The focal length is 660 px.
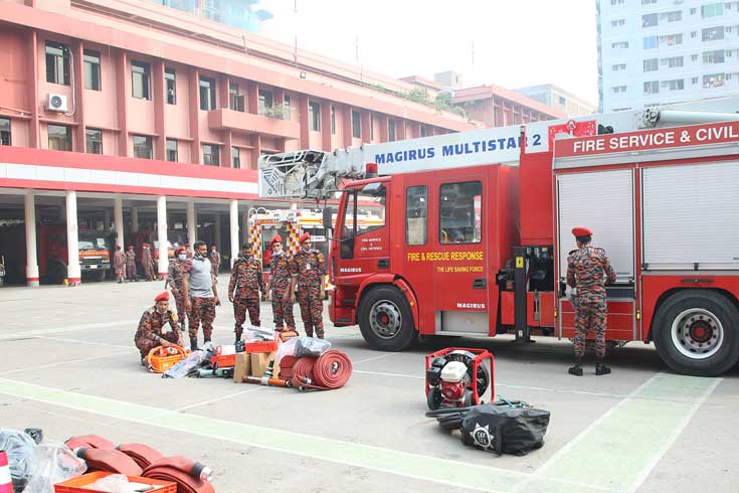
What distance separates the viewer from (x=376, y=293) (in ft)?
34.1

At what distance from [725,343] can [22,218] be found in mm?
39100

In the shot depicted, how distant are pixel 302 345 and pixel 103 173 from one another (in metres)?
25.6

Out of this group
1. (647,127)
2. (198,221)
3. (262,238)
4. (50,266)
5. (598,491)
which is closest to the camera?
(598,491)

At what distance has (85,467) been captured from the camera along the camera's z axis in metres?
4.26

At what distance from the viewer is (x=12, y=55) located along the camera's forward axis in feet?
99.1

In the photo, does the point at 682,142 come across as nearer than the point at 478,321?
Yes

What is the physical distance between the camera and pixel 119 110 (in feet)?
114

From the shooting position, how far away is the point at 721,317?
25.3ft

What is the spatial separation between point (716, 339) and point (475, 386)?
11.4ft

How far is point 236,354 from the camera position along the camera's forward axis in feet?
27.9

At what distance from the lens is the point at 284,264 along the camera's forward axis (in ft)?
36.5

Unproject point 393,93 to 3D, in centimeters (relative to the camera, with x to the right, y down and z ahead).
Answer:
(233, -1481, 6366)

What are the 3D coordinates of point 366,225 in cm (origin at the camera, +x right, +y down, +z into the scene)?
(-5, -33, 1057)

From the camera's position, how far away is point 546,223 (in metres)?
9.01

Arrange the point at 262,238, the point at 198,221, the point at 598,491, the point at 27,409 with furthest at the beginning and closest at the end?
1. the point at 198,221
2. the point at 262,238
3. the point at 27,409
4. the point at 598,491

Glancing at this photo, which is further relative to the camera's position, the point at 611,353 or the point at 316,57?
the point at 316,57

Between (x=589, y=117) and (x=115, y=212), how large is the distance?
28046 millimetres

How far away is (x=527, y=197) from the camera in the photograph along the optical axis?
30.0ft

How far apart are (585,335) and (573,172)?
215 cm

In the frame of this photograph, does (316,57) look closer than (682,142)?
No

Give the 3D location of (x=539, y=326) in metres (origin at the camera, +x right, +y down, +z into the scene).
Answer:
(2.30, 1.08, 8.93)

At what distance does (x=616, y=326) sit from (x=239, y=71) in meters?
36.8
